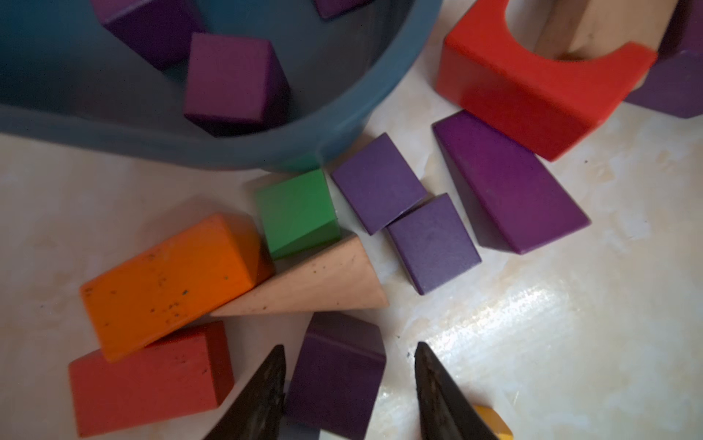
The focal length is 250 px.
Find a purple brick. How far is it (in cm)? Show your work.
Pixel: (382, 188)
Endpoints: (357, 153), (400, 215)
Apparent span = √((400 - 357)² + (215 - 153)²) = 75 px
Physical span ≈ 3.0 cm
Distance = focal length × physical span / apparent span = 250 × 3.0 / 75 = 10.0 cm
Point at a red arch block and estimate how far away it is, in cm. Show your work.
Pixel: (545, 99)
Endpoints: (460, 19), (612, 112)
Apparent span = √((612 - 460)² + (112 - 19)²) = 178 px
Physical span ≈ 5.6 cm
Distance = focal length × physical span / apparent span = 250 × 5.6 / 178 = 7.9 cm
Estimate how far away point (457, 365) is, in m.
0.113
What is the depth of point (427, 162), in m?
0.116
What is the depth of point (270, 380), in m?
0.078
